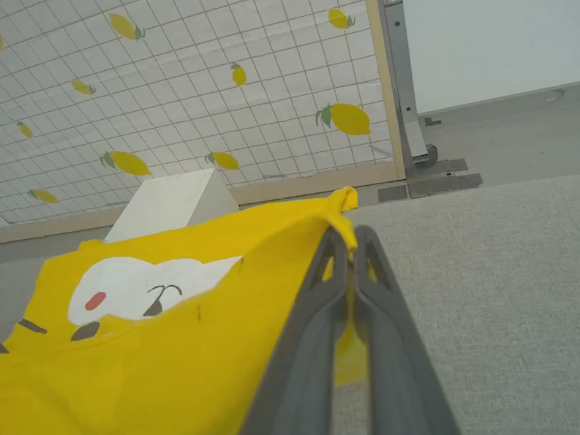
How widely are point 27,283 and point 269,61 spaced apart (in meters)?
0.551

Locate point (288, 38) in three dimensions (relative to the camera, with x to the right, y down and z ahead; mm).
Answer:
(-2, -351, 696)

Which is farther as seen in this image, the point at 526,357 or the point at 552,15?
the point at 552,15

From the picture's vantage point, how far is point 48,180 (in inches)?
42.97

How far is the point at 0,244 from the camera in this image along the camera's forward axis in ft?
4.516

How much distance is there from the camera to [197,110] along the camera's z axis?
84.8cm

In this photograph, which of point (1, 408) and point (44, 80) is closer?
point (1, 408)

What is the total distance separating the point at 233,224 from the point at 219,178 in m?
0.594

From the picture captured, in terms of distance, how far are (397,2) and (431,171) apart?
40.0 cm

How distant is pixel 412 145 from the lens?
85.5 centimetres

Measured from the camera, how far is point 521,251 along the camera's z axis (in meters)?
0.262

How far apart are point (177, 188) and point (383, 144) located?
52.9 centimetres

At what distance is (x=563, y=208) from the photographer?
0.281 m

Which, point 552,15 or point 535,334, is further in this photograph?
point 552,15

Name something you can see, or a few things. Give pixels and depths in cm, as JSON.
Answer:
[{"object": "lemon-print grid wall", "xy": [161, 85], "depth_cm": 81.8}]

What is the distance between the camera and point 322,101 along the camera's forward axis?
2.560ft

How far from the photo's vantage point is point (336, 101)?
2.533 ft

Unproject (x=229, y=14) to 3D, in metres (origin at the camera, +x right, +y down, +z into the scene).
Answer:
(-0.114, -0.385, 0.684)
